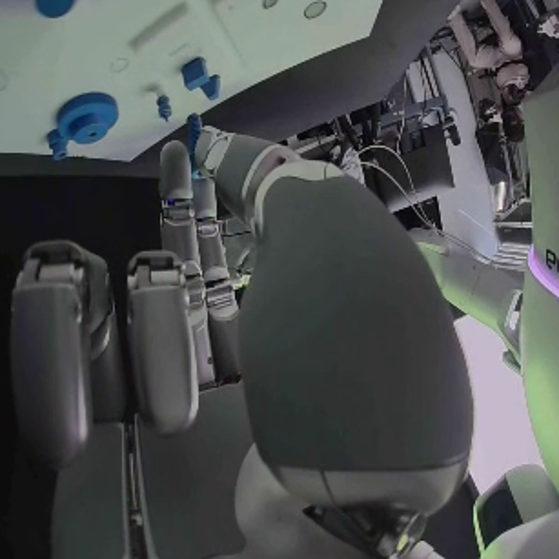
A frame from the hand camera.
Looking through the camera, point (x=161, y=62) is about 16 centimetres away.
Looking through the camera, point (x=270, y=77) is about 28 centimetres away.
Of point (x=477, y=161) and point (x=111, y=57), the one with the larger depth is point (x=477, y=161).
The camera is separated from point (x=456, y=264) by 41 centimetres.
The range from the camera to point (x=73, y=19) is 8 centimetres.
